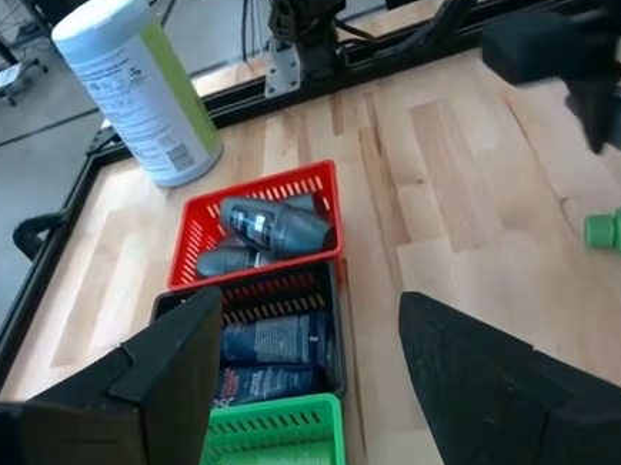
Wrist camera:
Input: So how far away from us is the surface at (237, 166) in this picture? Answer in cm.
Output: 59.9 centimetres.
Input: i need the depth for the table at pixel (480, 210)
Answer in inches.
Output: 16.4 inches.
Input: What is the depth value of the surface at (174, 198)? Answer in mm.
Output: 589 millimetres.
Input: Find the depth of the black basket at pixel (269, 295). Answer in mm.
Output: 381 millimetres.
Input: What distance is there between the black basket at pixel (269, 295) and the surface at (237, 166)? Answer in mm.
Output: 265 millimetres.
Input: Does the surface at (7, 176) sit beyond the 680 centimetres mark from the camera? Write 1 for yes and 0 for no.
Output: 0
